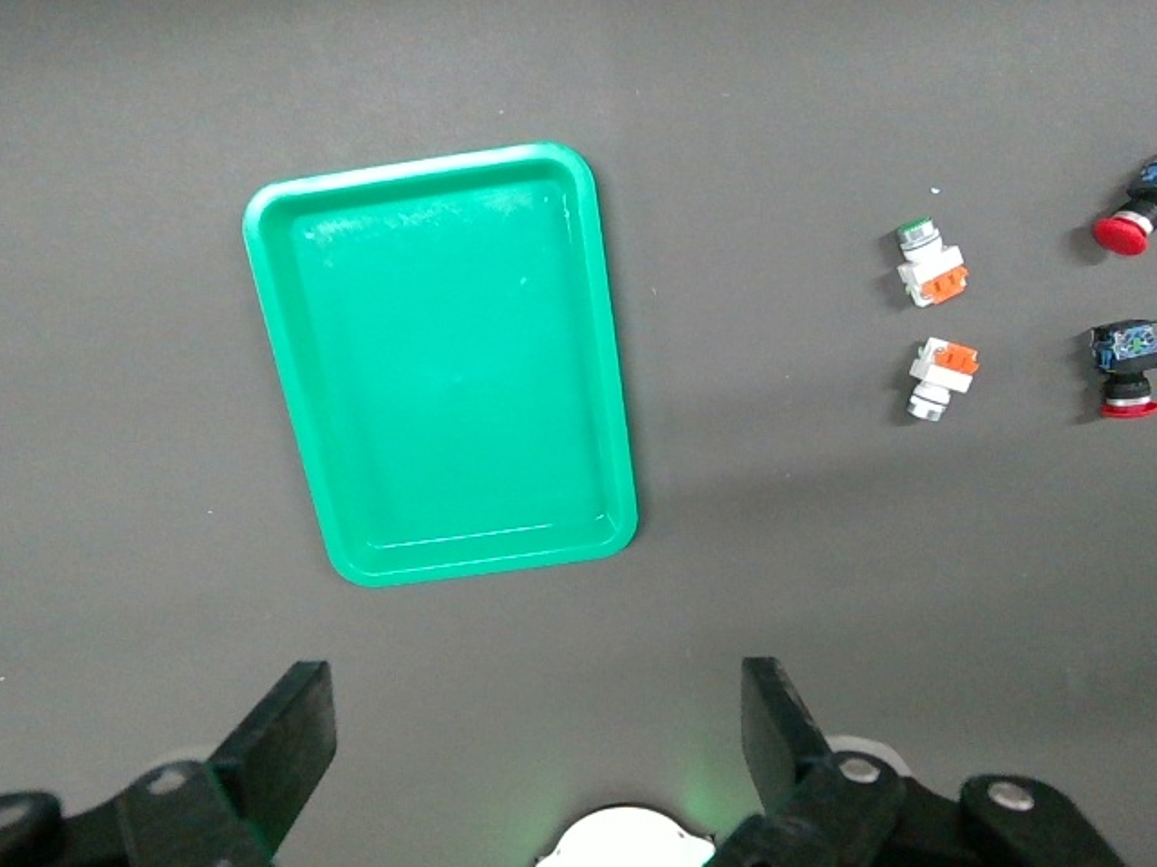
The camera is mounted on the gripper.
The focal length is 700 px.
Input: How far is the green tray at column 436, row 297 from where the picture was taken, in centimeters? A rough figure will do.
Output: about 56 cm
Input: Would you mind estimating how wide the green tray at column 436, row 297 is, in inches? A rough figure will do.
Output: about 10 in
